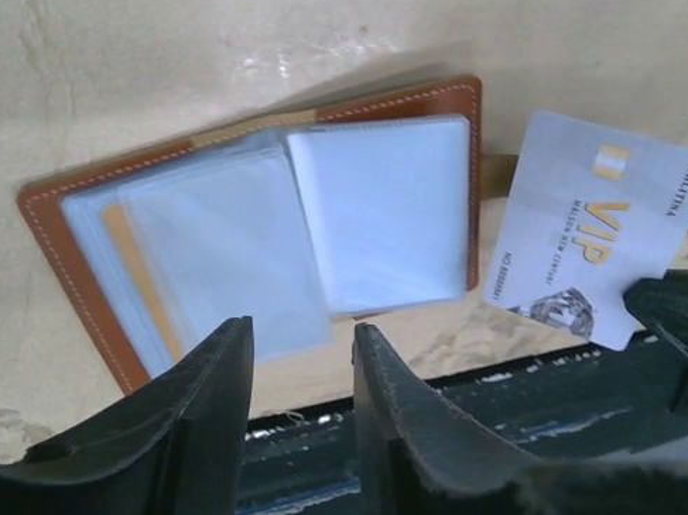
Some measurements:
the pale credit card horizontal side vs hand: right
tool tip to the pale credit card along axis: 0.051 m
